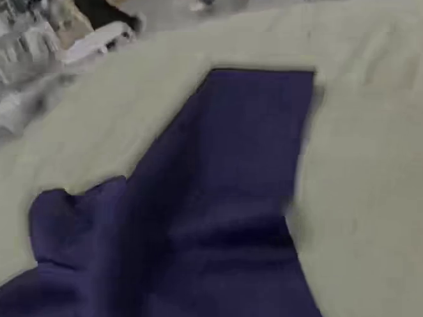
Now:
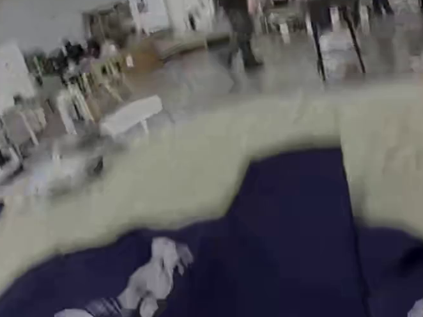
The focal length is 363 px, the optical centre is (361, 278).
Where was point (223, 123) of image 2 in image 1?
[181, 40]
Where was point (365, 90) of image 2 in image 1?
[348, 1]
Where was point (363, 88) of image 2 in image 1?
[347, 0]
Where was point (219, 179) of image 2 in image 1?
[162, 105]
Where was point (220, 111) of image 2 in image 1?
[181, 28]
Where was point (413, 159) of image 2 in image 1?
[405, 77]
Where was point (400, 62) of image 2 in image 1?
out of view
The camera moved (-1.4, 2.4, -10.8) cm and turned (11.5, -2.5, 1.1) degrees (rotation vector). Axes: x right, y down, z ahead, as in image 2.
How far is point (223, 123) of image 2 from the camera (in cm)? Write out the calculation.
In image 1: (181, 40)
Lens distortion: too large to triangulate
Depth ≈ 77.2 cm
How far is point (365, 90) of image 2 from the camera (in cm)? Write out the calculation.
In image 1: (348, 1)
Lens distortion: too large to triangulate
Depth ≈ 82.7 cm
